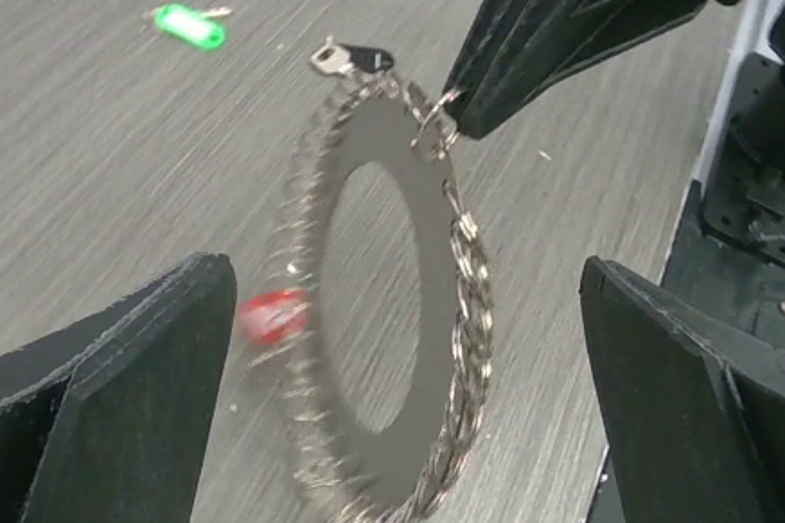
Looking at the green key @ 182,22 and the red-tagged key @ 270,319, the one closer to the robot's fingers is the red-tagged key.
